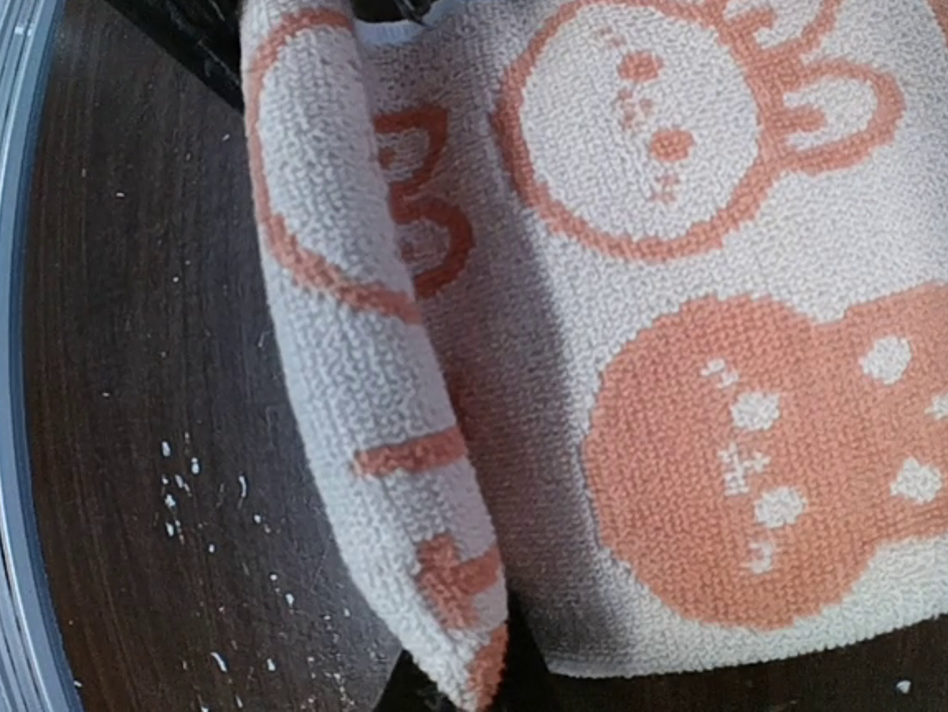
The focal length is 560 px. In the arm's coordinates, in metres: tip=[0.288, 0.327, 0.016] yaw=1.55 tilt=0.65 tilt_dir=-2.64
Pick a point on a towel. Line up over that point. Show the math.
Towel: pixel (621, 237)
Going straight down, the gripper lands at: (471, 612)
Gap right in the picture: about 0.029 m
Gap up in the picture: about 0.064 m
Picture right, in the arm's axes = (cos(yaw), sin(yaw)) = (cos(1.55), sin(1.55)) = (0.021, 1.000)
Picture up, in the arm's axes = (-sin(yaw), cos(yaw)) = (-1.000, 0.021)
Move = gap right * picture right + gap up * picture up = 0.029 * (0.021, 1.000) + 0.064 * (-1.000, 0.021) = (-0.063, 0.030) m
Target = tip + move = (0.288, 0.327) + (-0.063, 0.030) = (0.225, 0.357) m
Distance to move = sqrt((-0.063)^2 + 0.030^2) = 0.070 m
Lined up before the move (within 0.02 m)? 0.070 >= 0.02, so no
